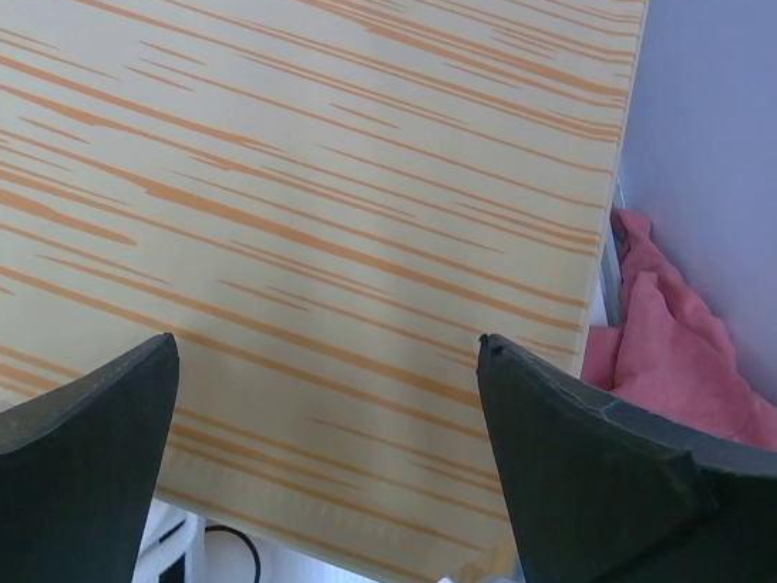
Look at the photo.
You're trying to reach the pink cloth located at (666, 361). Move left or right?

right

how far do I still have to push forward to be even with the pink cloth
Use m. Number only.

0.156

